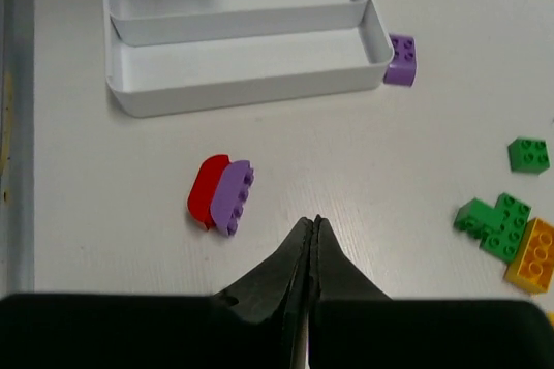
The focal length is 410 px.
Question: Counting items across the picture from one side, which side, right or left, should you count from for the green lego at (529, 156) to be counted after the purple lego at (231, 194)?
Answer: left

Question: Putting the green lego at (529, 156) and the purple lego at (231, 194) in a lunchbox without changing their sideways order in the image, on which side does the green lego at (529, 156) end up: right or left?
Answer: right

